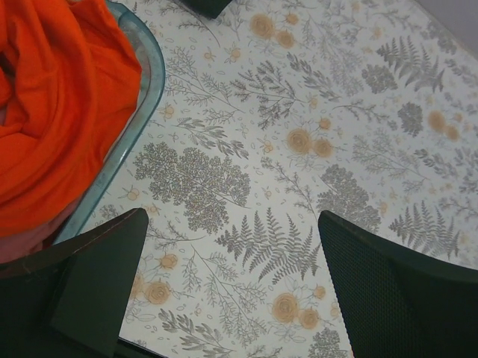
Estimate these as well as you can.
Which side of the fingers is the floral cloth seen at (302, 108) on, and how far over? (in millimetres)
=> right by 105 millimeters
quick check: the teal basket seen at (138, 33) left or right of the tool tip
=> left
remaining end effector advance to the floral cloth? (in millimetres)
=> 286 millimeters
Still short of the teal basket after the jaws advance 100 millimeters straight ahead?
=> yes
